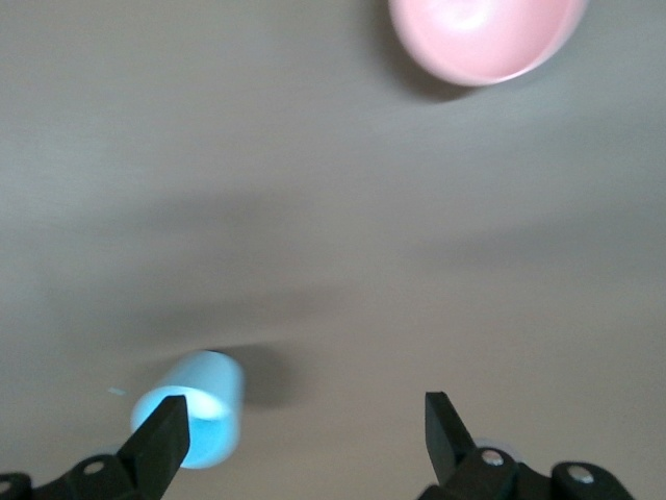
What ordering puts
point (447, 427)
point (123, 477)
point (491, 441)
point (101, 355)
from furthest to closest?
point (491, 441), point (101, 355), point (447, 427), point (123, 477)

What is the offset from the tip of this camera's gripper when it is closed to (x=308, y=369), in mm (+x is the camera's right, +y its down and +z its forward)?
(-17, 60, 246)

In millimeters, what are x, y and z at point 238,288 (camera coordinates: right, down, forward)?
(-93, 35, 386)

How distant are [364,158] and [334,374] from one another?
217 mm

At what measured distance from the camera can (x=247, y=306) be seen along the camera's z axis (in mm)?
390

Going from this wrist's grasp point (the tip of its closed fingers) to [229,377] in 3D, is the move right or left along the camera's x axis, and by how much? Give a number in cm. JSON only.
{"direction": "left", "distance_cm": 8.7}

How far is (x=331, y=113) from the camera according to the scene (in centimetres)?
34.8

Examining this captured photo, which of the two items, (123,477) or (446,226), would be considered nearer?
(123,477)

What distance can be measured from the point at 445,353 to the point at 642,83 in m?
0.30

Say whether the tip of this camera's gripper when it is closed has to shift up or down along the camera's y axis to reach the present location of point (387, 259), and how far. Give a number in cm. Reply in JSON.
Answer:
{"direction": "up", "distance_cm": 5.2}

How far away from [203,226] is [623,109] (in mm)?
392

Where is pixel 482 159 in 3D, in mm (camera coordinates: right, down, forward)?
(132, -83, 362)

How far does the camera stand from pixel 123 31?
0.33 meters

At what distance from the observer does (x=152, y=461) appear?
119 mm

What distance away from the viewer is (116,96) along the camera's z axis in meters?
0.34

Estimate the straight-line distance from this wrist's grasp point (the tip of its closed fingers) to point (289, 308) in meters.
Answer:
0.23

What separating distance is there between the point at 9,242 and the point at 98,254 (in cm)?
8.0

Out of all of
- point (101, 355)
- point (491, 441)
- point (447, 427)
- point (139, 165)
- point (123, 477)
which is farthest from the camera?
point (491, 441)

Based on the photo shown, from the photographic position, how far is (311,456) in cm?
43.7

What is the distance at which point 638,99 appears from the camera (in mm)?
353

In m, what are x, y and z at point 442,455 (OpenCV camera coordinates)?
(0.033, 0.063, 0.124)

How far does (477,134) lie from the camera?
356 mm

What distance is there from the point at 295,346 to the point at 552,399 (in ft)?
0.92

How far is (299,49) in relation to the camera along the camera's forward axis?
0.34 meters

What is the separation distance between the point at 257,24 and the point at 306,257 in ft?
0.67

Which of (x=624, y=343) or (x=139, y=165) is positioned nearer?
(x=139, y=165)

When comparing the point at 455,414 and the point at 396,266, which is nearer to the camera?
the point at 455,414
